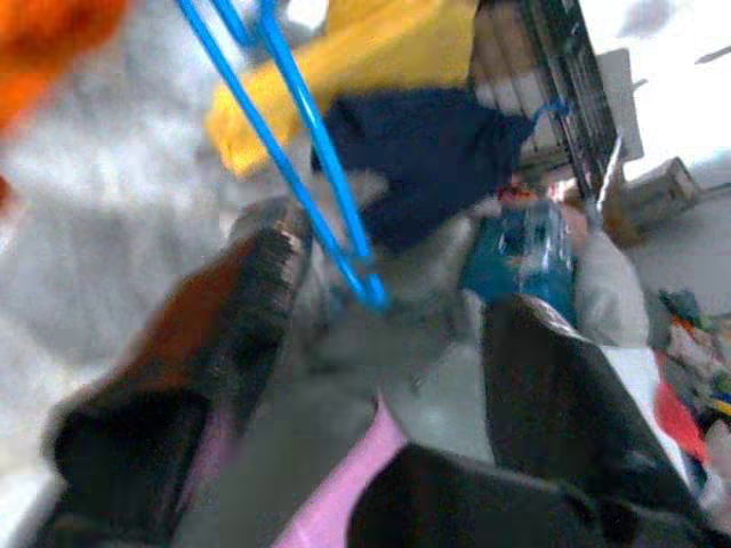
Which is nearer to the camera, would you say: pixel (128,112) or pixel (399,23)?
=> pixel (399,23)
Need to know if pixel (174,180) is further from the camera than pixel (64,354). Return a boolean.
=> true
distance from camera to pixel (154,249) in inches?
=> 37.0 inches
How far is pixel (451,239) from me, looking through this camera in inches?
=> 43.1 inches
